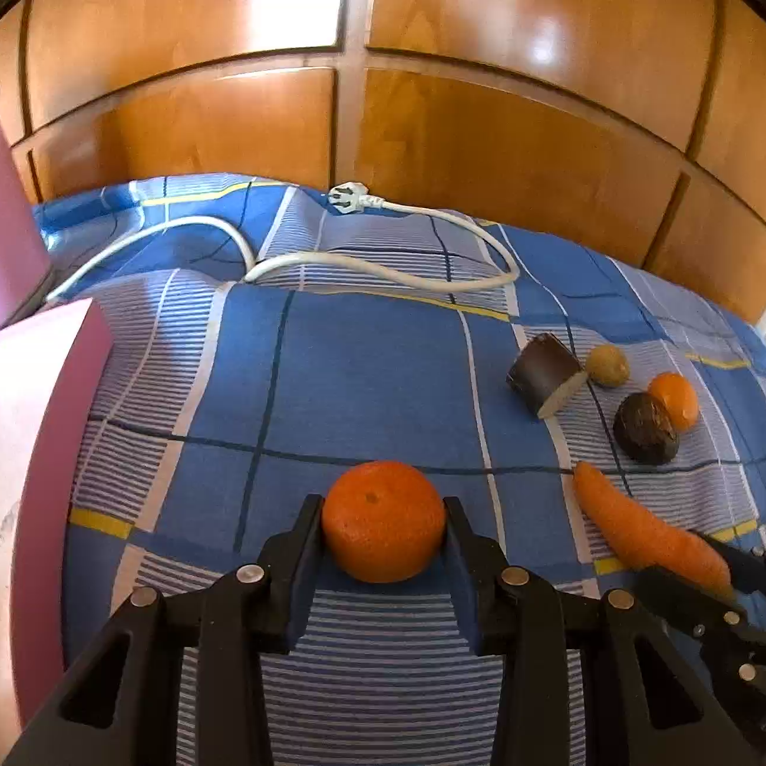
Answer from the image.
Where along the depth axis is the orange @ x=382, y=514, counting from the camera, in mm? 95 mm
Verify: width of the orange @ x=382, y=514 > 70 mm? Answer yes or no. no
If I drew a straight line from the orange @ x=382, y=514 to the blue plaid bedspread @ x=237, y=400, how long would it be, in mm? 88 mm
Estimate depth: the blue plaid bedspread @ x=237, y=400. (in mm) 148 mm
